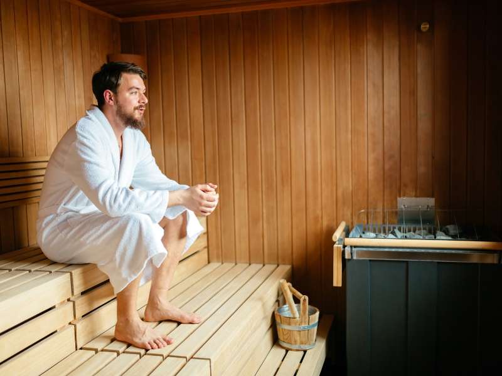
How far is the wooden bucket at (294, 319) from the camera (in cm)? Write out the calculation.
Endpoints: (291, 284), (281, 347)
True size ≈ 34.2 cm
Apparent size = √((291 - 281)² + (347 - 284)²) = 64 px
Focal length ≈ 540 px
Depth = focal length · true size / apparent size = 540 · 34.2 / 64 = 288.6 cm
